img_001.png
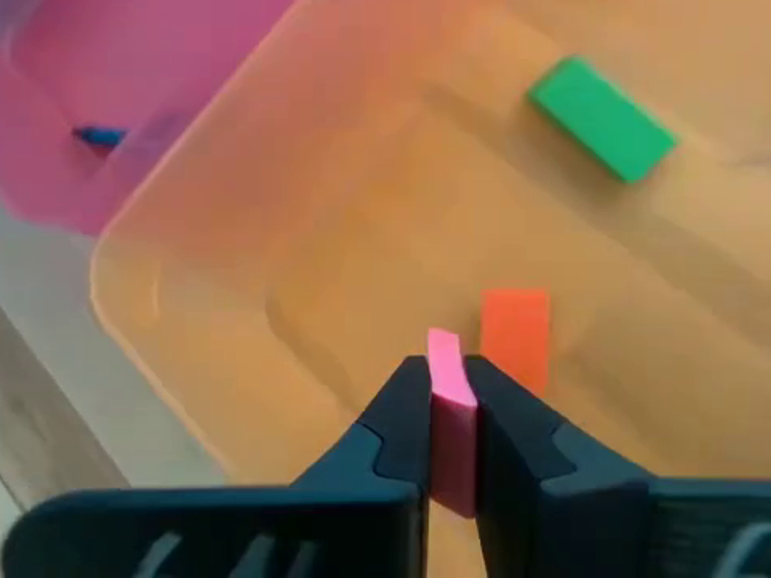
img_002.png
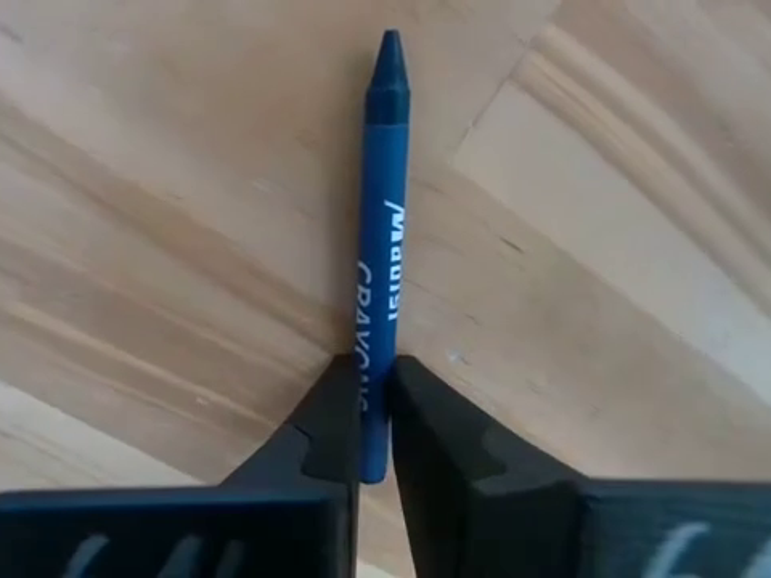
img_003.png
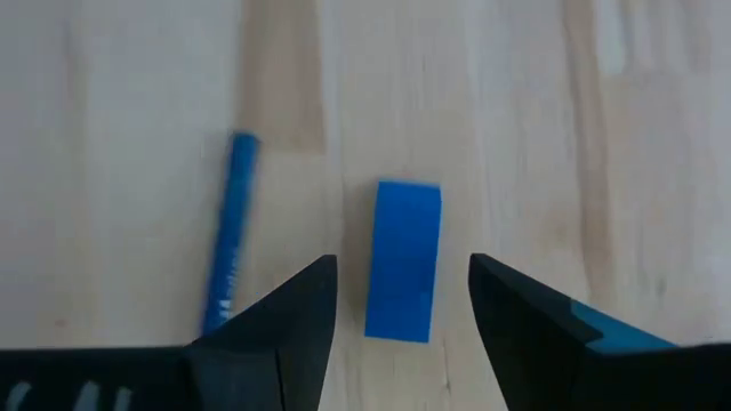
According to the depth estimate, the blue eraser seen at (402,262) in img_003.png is 12.0 centimetres from the camera.
